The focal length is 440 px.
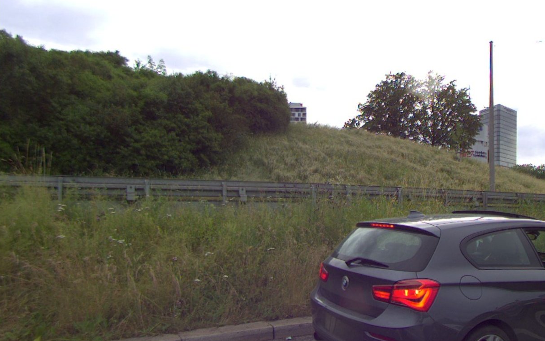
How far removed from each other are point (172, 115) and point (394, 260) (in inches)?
898

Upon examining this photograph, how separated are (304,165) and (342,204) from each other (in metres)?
20.2

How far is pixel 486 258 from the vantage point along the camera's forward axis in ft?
12.2

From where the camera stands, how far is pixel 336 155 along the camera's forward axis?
30.7 m

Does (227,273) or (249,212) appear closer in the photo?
(227,273)

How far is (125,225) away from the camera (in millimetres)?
6636

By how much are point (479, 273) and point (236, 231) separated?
3783 millimetres

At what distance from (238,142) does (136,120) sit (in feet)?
27.4

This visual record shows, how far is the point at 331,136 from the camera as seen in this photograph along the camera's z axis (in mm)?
35031

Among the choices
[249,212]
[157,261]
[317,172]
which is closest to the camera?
[157,261]

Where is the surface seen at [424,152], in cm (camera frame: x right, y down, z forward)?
(1344, -155, 3815)

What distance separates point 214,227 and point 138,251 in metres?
1.35

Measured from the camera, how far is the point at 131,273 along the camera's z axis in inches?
224

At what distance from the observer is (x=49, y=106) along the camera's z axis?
21599mm

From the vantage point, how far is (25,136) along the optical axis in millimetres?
20518

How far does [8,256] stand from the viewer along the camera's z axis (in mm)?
5383

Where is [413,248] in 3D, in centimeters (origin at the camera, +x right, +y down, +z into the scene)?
(105, 55, 315)

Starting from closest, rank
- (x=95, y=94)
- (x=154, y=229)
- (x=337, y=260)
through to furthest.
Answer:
1. (x=337, y=260)
2. (x=154, y=229)
3. (x=95, y=94)

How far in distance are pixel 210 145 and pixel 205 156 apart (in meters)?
0.69

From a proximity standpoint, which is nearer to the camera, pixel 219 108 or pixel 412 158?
pixel 219 108

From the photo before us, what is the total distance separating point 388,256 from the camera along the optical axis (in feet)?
10.3

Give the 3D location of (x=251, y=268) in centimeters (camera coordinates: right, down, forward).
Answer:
(-27, 126, 590)
